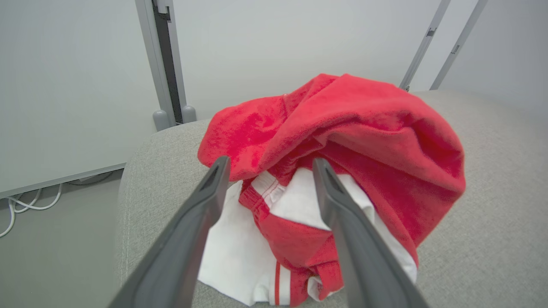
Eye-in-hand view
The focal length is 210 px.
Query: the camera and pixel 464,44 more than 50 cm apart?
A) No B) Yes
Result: B
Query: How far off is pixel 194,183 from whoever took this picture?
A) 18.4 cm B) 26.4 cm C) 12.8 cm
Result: B
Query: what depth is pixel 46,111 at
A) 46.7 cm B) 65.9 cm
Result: A
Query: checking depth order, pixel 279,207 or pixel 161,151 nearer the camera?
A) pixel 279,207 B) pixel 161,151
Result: A
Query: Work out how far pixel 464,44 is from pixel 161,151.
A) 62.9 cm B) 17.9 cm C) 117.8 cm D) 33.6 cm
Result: C
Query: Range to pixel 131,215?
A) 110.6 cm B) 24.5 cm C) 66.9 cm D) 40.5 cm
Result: B
